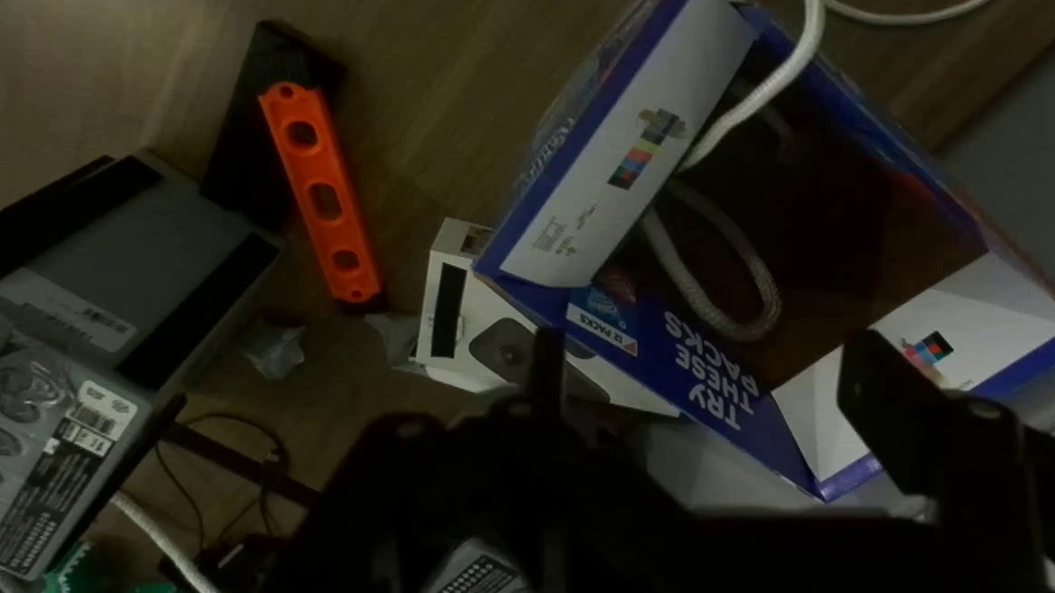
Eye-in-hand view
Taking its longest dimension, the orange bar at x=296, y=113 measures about 0.191 m.
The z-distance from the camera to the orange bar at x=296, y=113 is 0.484 m.
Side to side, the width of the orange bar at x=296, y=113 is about 0.045 m.
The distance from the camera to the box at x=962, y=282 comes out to 0.372 m.
